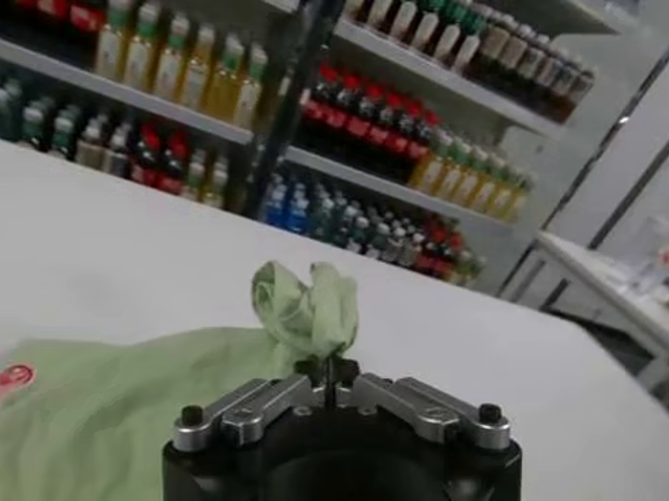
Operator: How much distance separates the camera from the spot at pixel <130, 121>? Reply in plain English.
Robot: Relative to the camera, the spot at pixel <130, 121> sits at a depth of 4.3 feet.
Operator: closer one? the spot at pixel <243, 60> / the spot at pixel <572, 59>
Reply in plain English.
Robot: Of the spot at pixel <243, 60> and the spot at pixel <572, 59>, the camera is closer to the spot at pixel <243, 60>.
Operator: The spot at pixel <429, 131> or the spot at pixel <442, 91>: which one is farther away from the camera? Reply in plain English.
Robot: Comparing how far the spot at pixel <429, 131> and the spot at pixel <442, 91> are from the camera, the farther is the spot at pixel <442, 91>.
